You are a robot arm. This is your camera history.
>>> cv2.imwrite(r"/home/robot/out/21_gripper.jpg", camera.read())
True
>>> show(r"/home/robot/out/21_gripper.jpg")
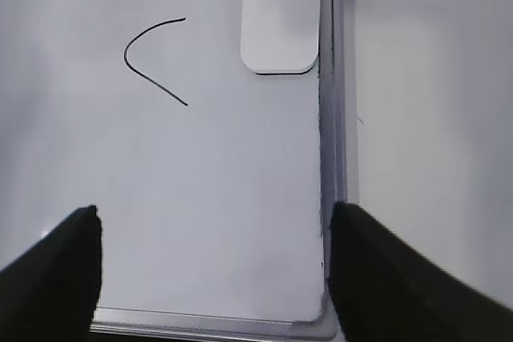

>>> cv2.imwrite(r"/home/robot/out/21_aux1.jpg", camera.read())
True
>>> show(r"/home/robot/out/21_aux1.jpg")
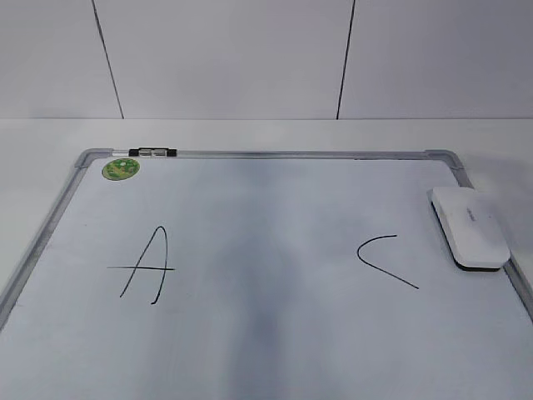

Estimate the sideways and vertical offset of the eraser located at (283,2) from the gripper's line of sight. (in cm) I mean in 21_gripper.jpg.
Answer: 6.2 cm right, 2.1 cm up
